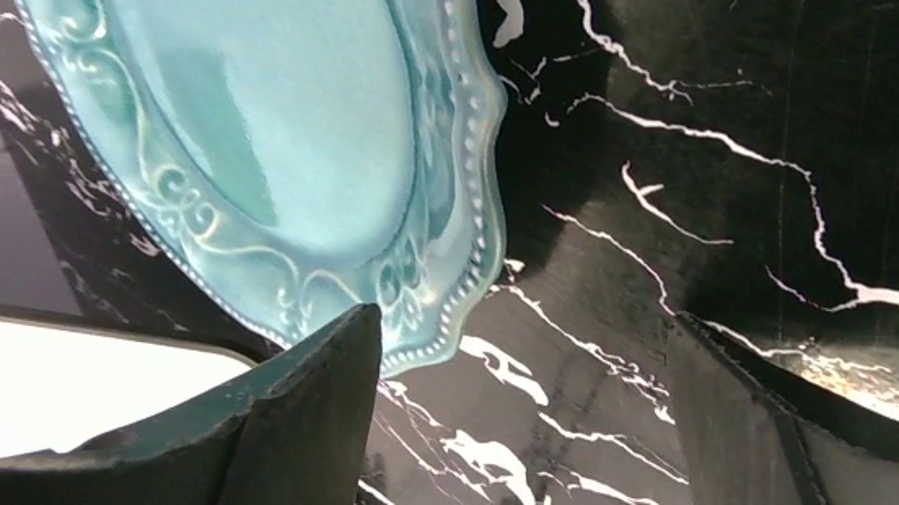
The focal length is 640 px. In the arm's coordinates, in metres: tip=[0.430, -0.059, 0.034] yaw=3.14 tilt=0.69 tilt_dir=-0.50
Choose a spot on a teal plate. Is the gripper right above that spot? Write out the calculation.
Teal plate: at (249, 17)
Going straight down, the gripper lands at: (568, 283)
Error right in the image ≈ -0.097 m
Error up in the image ≈ 0.058 m
Image right, in the arm's axes = (cos(yaw), sin(yaw)) = (cos(3.14), sin(3.14)) = (-1.000, 0.002)
Image up, in the arm's axes = (-sin(yaw), cos(yaw)) = (-0.002, -1.000)
Move = error right × image right + error up × image up = -0.097 × (-1.000, 0.002) + 0.058 × (-0.002, -1.000) = (0.097, -0.058) m
Goal = tip + move = (0.430, -0.059) + (0.097, -0.058) = (0.527, -0.117) m
Distance to move = √(0.097² + (-0.058)²) = 0.113 m
Lined up (within 0.02 m)? 0.113 ≥ 0.02, so no
